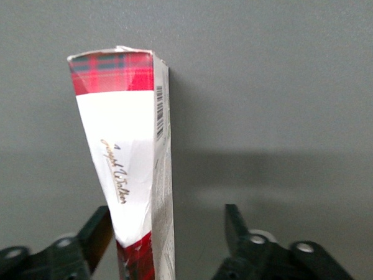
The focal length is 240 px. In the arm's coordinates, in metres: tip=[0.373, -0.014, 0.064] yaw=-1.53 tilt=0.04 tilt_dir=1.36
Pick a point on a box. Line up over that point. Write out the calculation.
Box: pixel (129, 167)
Spot straight below the gripper: (166, 211)
Error right in the image ≈ -0.010 m
Error up in the image ≈ 0.046 m
Image right, in the arm's axes = (cos(yaw), sin(yaw)) = (cos(-1.53), sin(-1.53)) = (0.041, -0.999)
Image up, in the arm's axes = (-sin(yaw), cos(yaw)) = (0.999, 0.041)
Move = error right × image right + error up × image up = -0.010 × (0.041, -0.999) + 0.046 × (0.999, 0.041) = (0.046, 0.012) m
New position = tip + move = (0.373, -0.014) + (0.046, 0.012) = (0.419, -0.002) m
Distance to move = √(0.046² + 0.012²) = 0.048 m
Lined up to begin with (within 0.02 m)? 0.048 ≥ 0.02, so no
